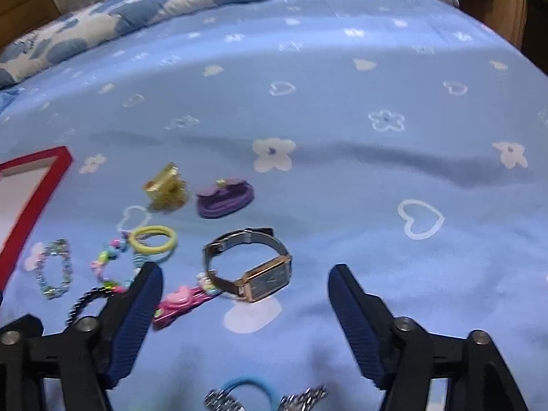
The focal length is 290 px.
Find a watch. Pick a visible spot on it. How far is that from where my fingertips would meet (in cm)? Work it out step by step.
Where the fingertips would meet: pixel (245, 270), depth ≈ 12.9 cm
Watch: pixel (262, 280), depth ≈ 17.6 cm
Forward = object depth − fingertip depth = 17.6 − 12.9 = 4.7 cm
Right of the fingertips ≈ 1.1 cm
Down from the fingertips ≈ 2.0 cm
Total distance = √(forward² + right² + down²) = √(4.7² + 1.1² + 2.0²) = 5.2 cm
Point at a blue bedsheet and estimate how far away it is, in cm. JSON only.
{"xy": [396, 142], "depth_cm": 25.2}
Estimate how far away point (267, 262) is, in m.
0.179
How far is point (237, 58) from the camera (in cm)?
46.6
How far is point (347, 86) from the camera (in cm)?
34.3
